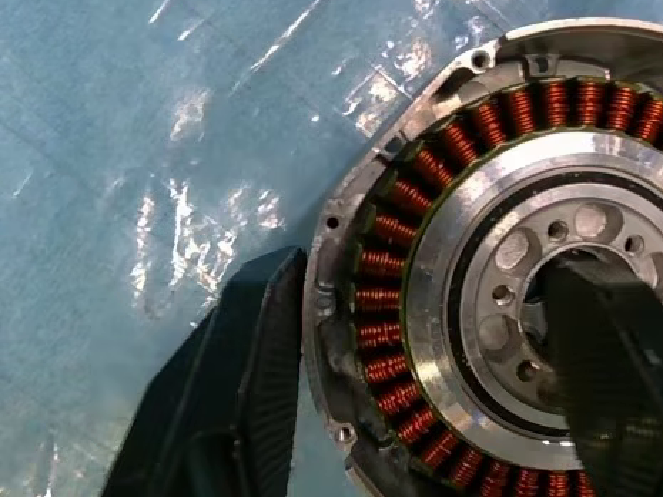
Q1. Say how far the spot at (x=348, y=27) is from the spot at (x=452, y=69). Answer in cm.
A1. ~3.1 centimetres.

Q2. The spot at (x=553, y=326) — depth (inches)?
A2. ~3.7 inches.

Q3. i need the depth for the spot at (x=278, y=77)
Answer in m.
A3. ~0.115 metres.

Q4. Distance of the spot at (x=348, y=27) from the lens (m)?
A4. ~0.114 metres.

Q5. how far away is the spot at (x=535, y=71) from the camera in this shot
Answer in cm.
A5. ~9.5 centimetres.

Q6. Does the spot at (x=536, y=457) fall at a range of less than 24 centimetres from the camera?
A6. Yep.

